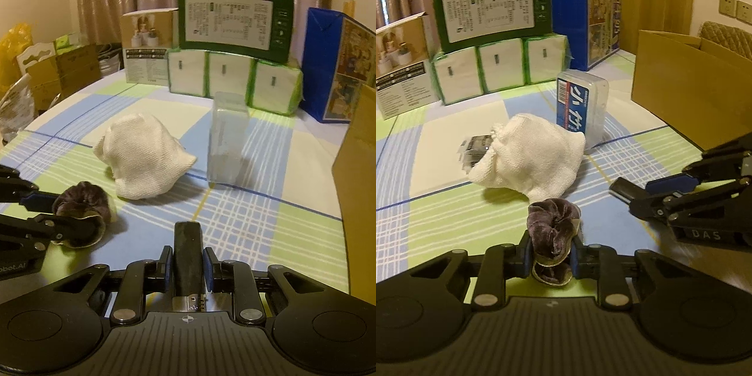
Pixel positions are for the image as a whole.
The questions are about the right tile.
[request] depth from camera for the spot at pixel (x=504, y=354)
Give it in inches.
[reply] 1.6
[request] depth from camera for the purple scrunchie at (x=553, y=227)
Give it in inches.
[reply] 5.6
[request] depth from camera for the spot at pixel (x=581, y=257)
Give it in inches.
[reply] 4.2
